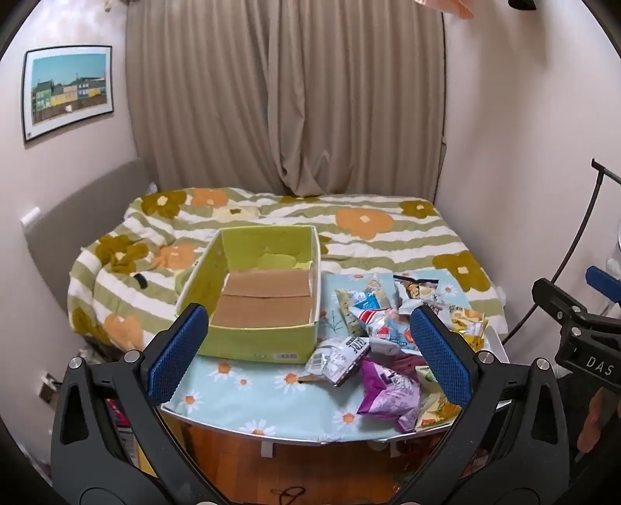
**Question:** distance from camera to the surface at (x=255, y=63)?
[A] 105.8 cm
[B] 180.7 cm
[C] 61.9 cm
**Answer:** [A] 105.8 cm

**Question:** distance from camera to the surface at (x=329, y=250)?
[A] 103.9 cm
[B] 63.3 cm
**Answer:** [A] 103.9 cm

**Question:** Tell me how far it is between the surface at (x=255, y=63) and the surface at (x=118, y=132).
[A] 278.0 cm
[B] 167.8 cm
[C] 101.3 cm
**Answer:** [C] 101.3 cm

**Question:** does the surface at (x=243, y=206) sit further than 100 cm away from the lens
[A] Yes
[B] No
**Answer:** [A] Yes

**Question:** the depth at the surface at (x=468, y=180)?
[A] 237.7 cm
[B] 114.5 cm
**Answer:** [B] 114.5 cm

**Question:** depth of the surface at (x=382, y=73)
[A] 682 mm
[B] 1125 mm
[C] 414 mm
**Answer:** [B] 1125 mm

